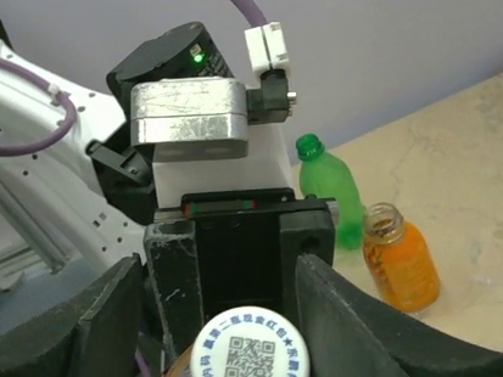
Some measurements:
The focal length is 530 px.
Input: A curtain is lowered over the photo from its top edge. Which of the small orange bottle located at [398, 259] or the green bottle located at [327, 180] gets covered first?
Output: The green bottle
Input: If the image were wrongly displayed as its mirror image, which way would one look from the white cap located at [249, 360] to find the green bottle located at [327, 180], left or right?
Output: Left
Input: Which way do you tap the small orange bottle located at [398, 259], right or left in this view, to open the gap between it and the white cap located at [249, 360]?
Output: Right
Input: Hit the green bottle located at [327, 180] sideways toward the farthest side edge of the frame. Which way is that, right or left?
Output: Left
Input: Suppose the green cap located at [309, 146] stays put and the small orange bottle located at [398, 259] is blown away from it. Would the small orange bottle located at [398, 259] drift to the right in the photo?
Output: Yes
Input: If the white cap located at [249, 360] were moved to exactly where the green cap located at [309, 146] is, would it look smaller in the photo?
Output: Yes
